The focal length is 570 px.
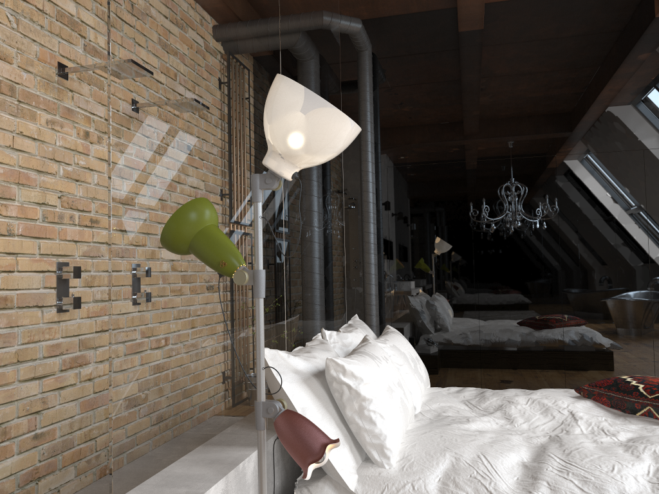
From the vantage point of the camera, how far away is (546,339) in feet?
15.4

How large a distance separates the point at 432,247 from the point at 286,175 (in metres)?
3.61

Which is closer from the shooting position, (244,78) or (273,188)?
(273,188)

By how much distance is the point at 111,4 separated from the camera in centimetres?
151

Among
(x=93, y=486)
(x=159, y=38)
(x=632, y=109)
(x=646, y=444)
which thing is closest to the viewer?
(x=159, y=38)

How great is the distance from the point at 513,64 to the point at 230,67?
11.0ft

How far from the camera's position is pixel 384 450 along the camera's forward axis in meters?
1.92

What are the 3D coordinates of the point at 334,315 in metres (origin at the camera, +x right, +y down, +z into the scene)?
(0.04, 0.46, 3.84)

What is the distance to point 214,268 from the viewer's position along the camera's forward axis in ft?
5.01

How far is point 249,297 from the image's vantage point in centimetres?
238

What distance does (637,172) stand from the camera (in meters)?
4.58

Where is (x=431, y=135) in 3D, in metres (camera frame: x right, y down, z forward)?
(0.89, -0.98, 4.98)

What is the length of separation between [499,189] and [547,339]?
130cm

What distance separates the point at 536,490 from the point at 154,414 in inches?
46.7

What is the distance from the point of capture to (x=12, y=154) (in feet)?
8.30

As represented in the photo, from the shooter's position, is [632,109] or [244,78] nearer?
[244,78]

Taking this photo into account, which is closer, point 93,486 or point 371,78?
point 93,486

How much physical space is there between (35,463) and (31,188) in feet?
4.12

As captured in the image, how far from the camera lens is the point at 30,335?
260 centimetres

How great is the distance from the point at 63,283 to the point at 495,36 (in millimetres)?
3964

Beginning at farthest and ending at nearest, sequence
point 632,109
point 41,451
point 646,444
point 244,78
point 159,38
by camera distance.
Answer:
point 632,109
point 41,451
point 244,78
point 646,444
point 159,38

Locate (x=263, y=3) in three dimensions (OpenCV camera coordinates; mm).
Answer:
(-309, -1140, 2671)

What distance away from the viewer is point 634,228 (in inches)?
180
